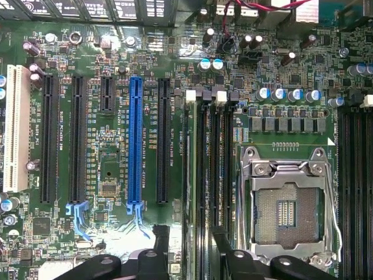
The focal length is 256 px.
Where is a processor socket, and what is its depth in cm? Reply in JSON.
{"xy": [285, 204], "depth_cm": 19.8}
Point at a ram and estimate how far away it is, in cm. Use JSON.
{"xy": [191, 175], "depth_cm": 19.3}
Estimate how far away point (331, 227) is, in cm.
20.0
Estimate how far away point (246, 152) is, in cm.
19.9
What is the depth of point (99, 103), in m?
0.192
